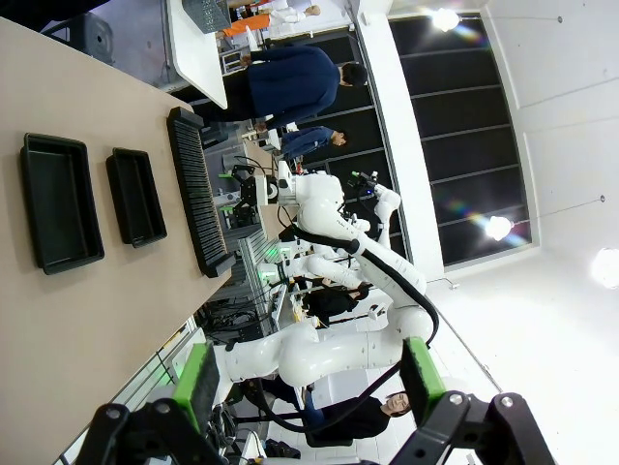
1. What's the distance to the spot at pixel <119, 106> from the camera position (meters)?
0.63 meters
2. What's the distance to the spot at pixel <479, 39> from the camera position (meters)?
5.15 meters
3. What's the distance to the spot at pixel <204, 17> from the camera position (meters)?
1.25 meters
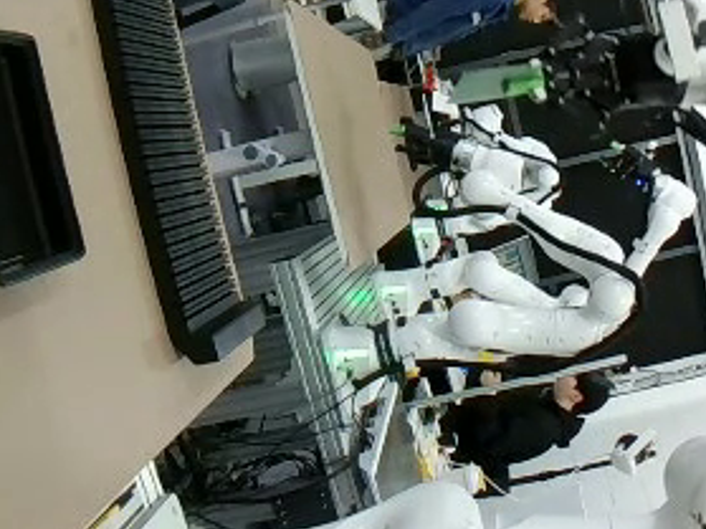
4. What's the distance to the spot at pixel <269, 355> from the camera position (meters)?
1.99 meters
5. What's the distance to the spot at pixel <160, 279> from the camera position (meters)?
0.95 meters
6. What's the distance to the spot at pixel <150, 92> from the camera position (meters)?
0.97 meters
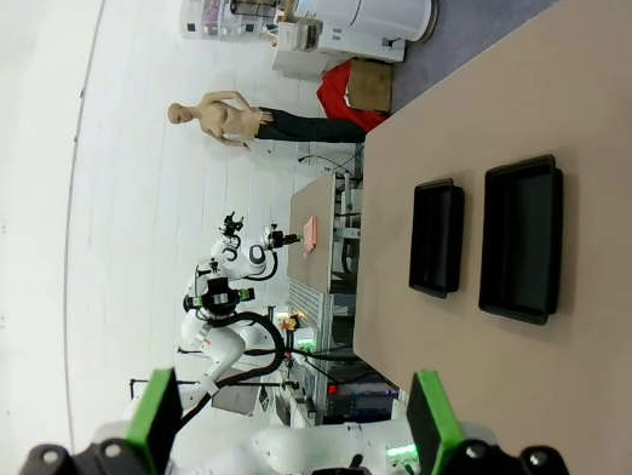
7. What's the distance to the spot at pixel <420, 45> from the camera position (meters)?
2.77 meters
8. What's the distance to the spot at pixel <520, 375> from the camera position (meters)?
0.49 meters
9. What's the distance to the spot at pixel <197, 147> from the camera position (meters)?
3.55 meters
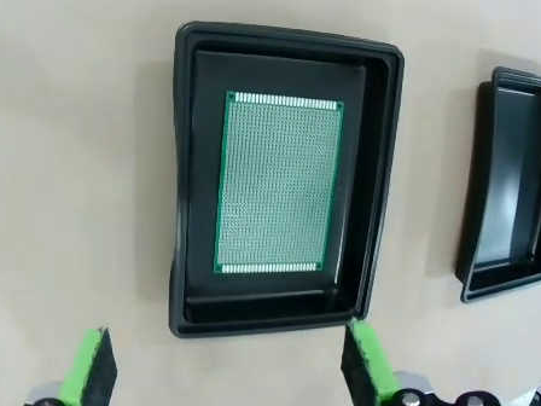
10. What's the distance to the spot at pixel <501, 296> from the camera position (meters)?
0.40 meters
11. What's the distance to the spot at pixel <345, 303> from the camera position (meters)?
0.31 meters
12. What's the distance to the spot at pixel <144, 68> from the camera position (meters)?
0.24 meters
